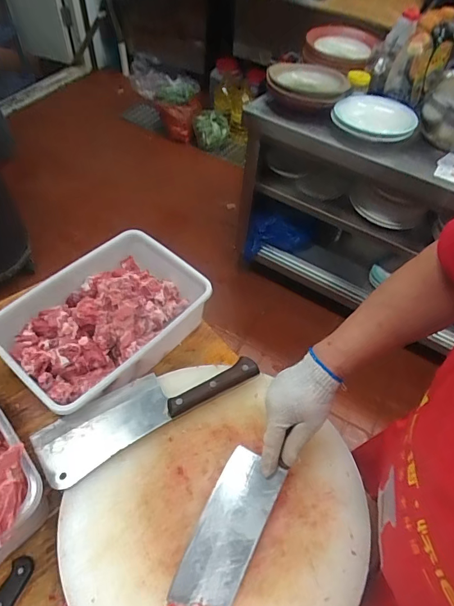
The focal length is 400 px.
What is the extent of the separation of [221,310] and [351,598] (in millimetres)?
1335

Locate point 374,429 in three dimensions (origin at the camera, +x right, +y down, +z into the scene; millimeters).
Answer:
(553, 473, 1507)

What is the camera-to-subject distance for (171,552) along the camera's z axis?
513 mm

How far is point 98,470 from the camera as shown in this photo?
0.566 meters

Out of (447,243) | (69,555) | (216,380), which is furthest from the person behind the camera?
(216,380)

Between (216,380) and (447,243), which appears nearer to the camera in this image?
(447,243)

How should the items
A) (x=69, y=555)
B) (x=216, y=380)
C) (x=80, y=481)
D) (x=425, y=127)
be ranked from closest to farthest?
(x=69, y=555) < (x=80, y=481) < (x=216, y=380) < (x=425, y=127)

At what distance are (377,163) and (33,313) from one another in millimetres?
1154

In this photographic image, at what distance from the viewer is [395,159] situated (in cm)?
129.7

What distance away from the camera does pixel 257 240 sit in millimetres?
1777

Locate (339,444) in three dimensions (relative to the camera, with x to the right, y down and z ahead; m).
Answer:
(0.169, 0.212, 0.605)

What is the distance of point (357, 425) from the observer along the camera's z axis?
151.4 cm

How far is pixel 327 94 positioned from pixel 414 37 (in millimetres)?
316

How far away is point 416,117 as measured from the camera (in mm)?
1333

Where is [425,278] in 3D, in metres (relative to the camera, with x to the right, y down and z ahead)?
(0.246, -0.030, 0.497)

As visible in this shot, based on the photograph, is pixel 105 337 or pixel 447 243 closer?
pixel 447 243

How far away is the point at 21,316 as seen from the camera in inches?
28.35

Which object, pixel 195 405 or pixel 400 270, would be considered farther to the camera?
pixel 195 405

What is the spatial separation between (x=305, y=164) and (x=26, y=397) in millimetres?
1324

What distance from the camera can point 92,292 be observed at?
778 mm

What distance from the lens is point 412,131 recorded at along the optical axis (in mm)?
1322

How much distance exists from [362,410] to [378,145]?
0.943 meters

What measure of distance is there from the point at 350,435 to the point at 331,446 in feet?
3.247
